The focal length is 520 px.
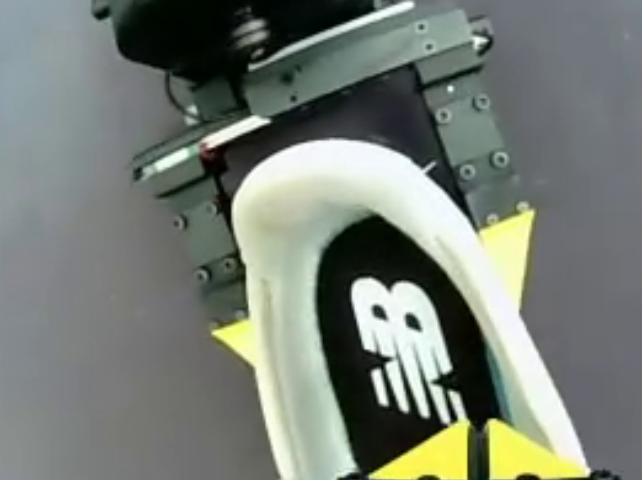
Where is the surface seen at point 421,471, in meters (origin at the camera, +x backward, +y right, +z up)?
(-0.093, 0.017, -0.045)

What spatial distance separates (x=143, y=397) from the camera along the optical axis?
236mm

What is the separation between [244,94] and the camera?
0.591 feet

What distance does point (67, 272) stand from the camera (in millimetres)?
261

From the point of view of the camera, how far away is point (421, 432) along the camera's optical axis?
0.556ft

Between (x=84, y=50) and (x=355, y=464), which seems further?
(x=84, y=50)

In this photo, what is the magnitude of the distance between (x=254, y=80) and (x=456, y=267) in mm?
92

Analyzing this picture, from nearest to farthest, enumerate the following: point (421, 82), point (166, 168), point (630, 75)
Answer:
point (421, 82), point (166, 168), point (630, 75)

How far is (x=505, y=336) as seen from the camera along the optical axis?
0.111 m

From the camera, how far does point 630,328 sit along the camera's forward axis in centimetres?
18.9

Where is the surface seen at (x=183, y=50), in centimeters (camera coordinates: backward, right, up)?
(-12.5, -3.8, 4.7)

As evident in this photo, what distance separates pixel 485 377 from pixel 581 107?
138mm

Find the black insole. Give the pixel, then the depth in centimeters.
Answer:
(402, 345), 17.7 centimeters

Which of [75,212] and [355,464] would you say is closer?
[355,464]

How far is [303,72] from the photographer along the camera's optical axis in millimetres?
160

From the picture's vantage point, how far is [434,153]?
0.225 metres

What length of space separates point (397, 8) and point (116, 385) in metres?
0.211

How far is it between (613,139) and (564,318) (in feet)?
0.288
